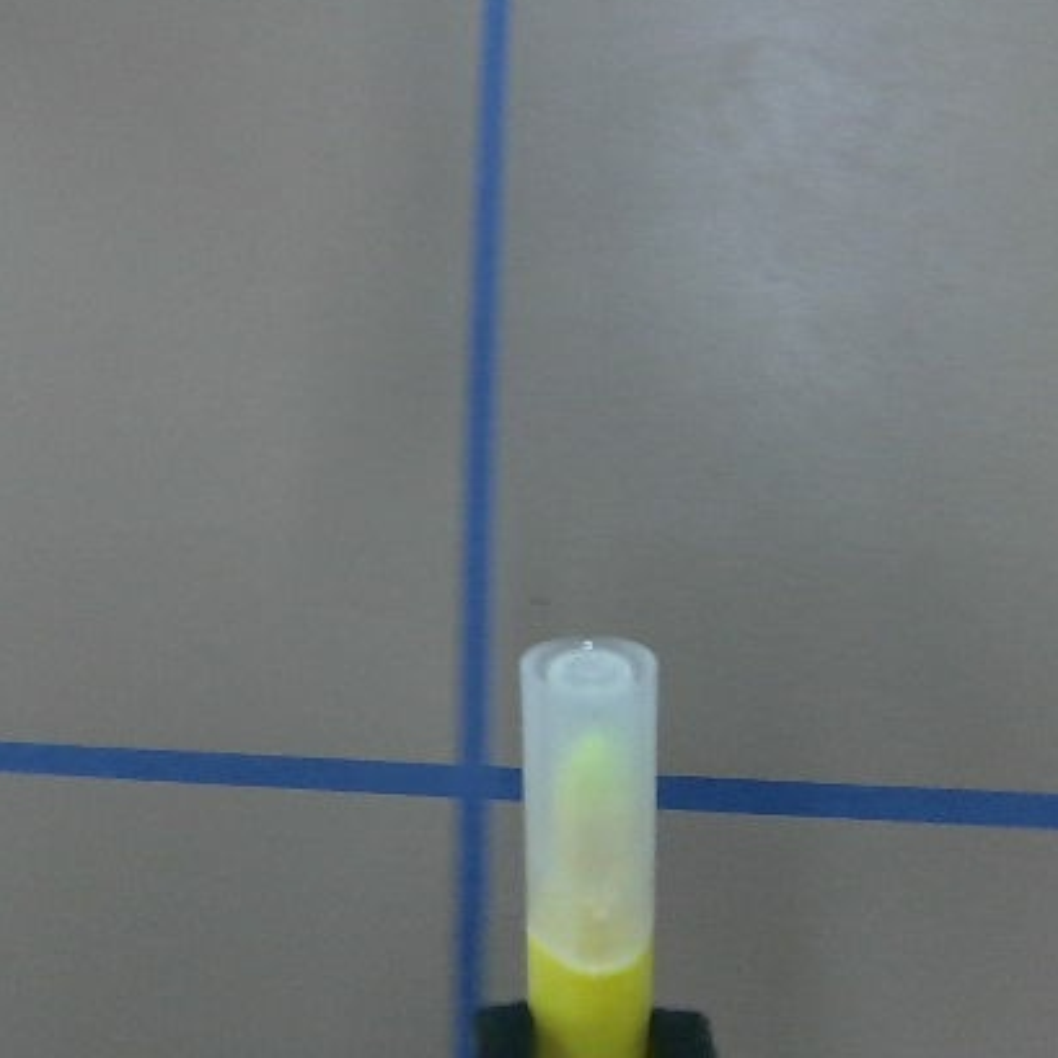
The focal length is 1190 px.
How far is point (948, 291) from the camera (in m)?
0.397
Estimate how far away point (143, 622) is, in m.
0.420
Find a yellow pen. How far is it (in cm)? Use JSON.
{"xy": [588, 689], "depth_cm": 17.3}
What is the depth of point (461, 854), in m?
0.372
